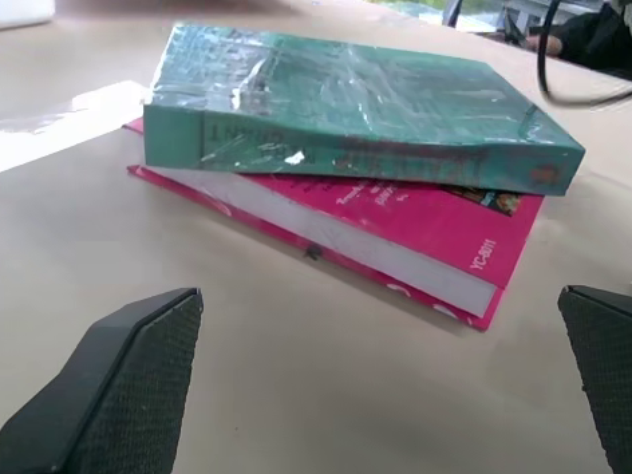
What's the range from the camera to the surface at <425, 222>?
A. 26 centimeters B. 19 centimeters
Answer: A. 26 centimeters
I'm wondering how far the surface at <268, 228> is from the surface at <533, 126>.
A. 8 centimeters B. 33 centimeters C. 17 centimeters
Answer: C. 17 centimeters
Find the depth of the surface at <31, 212>.
A. 12 centimeters B. 26 centimeters C. 6 centimeters
Answer: B. 26 centimeters
What's the distance to the surface at <164, 76> from the camera position?
A. 28 centimeters B. 44 centimeters
Answer: A. 28 centimeters
is the surface at <533, 126> behind the surface at <502, 300> depth-wise
A. Yes B. No
Answer: A. Yes
Find the distance between the surface at <268, 228> and the camera.
A. 7 centimeters B. 3 centimeters C. 14 centimeters D. 28 centimeters
Answer: D. 28 centimeters
Is the surface at <544, 135> out past 10 centimeters from the camera?
A. No B. Yes
Answer: B. Yes
Distance from the surface at <425, 222> to the surface at <31, 212>?
A. 19 centimeters B. 11 centimeters C. 35 centimeters
Answer: A. 19 centimeters
